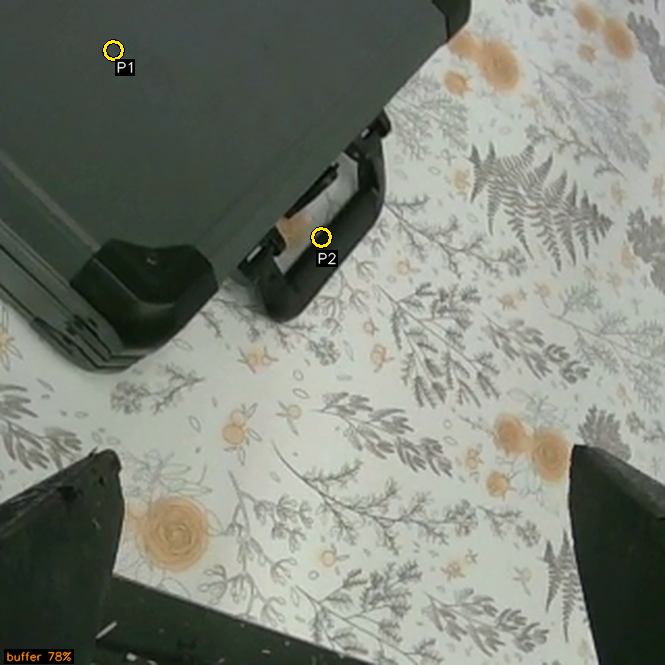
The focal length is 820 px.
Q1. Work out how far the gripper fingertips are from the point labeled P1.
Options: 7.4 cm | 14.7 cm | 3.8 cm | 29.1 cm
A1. 29.1 cm

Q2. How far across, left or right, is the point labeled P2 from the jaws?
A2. Left 1.7 cm.

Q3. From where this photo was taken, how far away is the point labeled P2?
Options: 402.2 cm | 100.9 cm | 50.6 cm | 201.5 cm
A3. 50.6 cm

